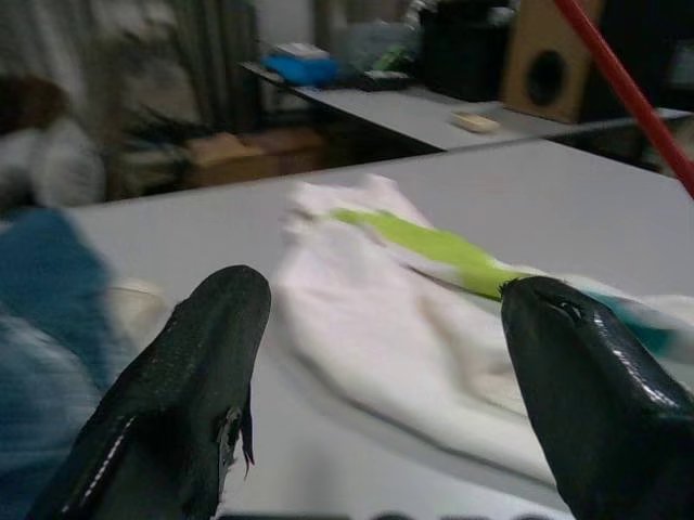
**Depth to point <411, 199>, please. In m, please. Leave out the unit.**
0.552

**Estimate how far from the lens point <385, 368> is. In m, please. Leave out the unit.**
0.282

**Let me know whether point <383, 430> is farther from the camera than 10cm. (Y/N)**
Y

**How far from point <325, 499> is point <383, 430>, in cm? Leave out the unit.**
5.2

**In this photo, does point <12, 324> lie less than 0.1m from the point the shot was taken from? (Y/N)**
N

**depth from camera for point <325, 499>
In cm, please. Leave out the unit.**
22.2

